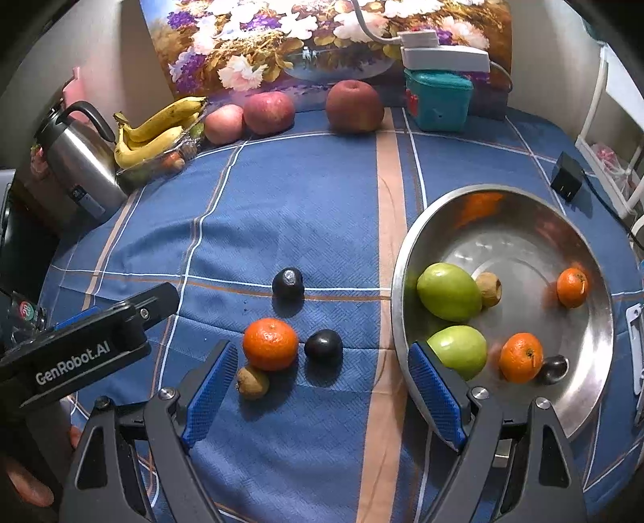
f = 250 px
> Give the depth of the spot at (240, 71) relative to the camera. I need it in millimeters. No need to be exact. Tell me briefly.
Its depth is about 283 millimetres.
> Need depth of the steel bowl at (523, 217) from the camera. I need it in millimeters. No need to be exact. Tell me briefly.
177 millimetres, roughly.
